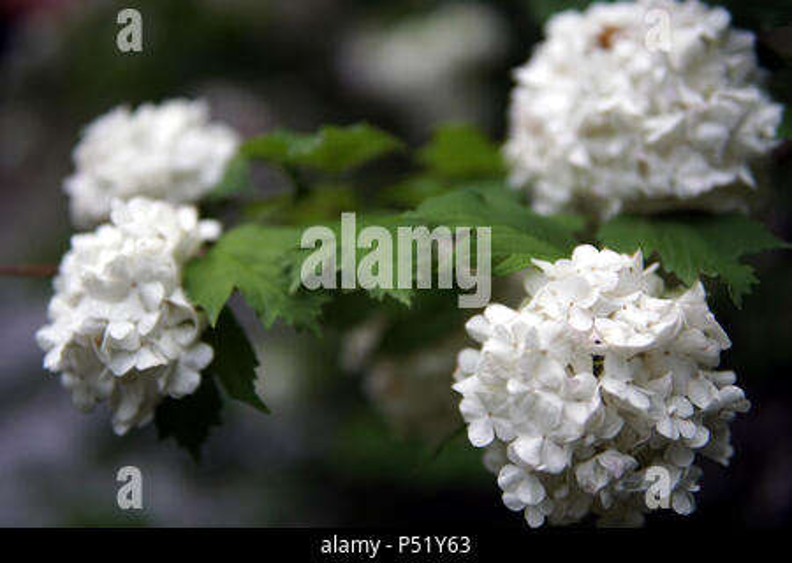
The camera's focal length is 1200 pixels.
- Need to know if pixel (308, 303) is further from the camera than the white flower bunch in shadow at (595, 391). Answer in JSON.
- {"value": true}
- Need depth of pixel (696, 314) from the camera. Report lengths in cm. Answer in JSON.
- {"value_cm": 30.5}
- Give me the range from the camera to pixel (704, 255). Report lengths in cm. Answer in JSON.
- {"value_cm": 33.6}
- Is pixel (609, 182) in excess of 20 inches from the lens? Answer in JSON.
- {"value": false}
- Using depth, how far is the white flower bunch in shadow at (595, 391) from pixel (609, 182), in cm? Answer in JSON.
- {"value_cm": 8.8}
